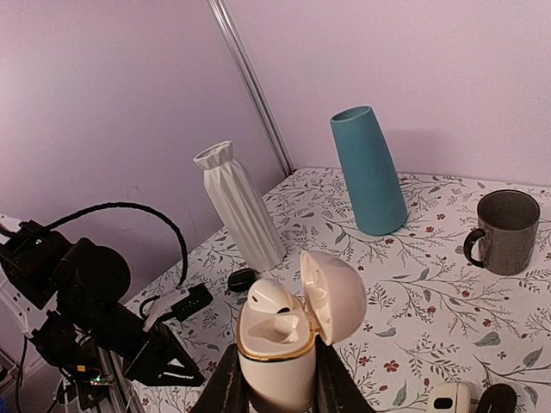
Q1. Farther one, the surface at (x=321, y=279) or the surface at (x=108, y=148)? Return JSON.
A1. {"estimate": "surface at (x=108, y=148)"}

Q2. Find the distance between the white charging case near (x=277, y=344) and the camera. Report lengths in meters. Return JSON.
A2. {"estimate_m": 0.073}

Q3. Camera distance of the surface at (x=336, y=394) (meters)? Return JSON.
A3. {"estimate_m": 0.061}

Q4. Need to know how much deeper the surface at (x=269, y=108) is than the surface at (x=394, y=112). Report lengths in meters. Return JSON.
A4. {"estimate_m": 0.294}

